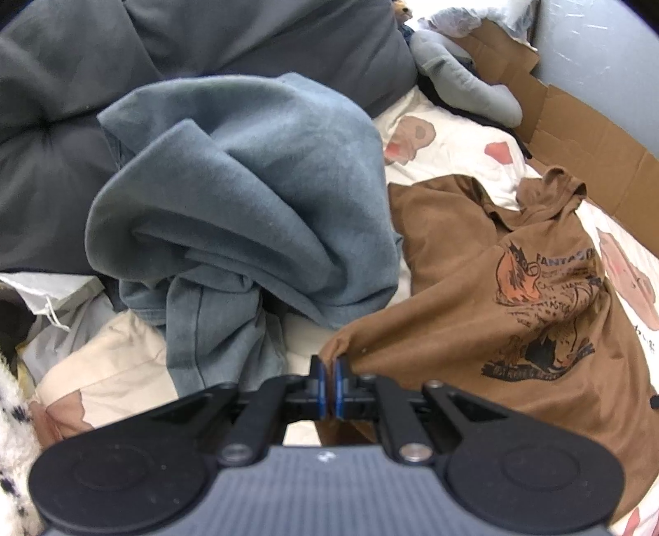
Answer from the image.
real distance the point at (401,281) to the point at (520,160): 43cm.
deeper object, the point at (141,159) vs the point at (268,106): The point at (268,106).
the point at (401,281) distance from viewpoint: 35cm.
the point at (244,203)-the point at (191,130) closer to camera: The point at (191,130).
